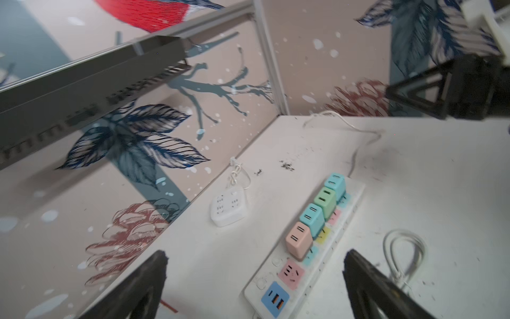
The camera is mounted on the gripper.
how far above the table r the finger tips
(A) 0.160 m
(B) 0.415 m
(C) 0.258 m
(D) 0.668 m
(C)
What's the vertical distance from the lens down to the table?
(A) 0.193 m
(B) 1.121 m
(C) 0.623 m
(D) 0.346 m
(D)
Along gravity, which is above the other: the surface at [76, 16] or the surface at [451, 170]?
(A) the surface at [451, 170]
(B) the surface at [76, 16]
(B)
